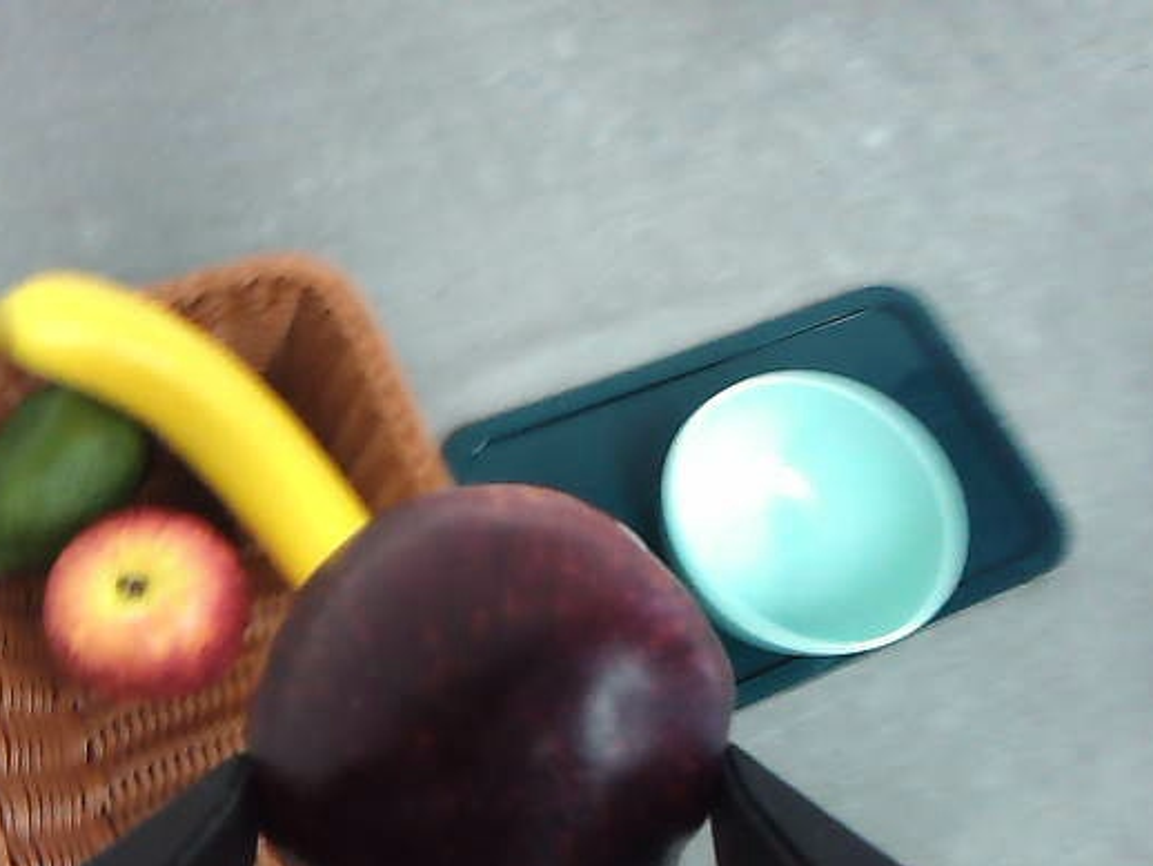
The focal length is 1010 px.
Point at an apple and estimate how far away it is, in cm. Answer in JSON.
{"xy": [148, 591], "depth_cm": 34.4}
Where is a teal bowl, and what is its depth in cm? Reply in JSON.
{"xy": [811, 499], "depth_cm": 46.6}
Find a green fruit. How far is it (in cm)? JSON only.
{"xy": [63, 461], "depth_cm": 37.3}
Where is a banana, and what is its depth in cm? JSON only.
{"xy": [83, 332], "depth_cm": 35.4}
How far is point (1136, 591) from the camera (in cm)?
47.9
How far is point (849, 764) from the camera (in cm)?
43.5
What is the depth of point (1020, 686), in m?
0.46
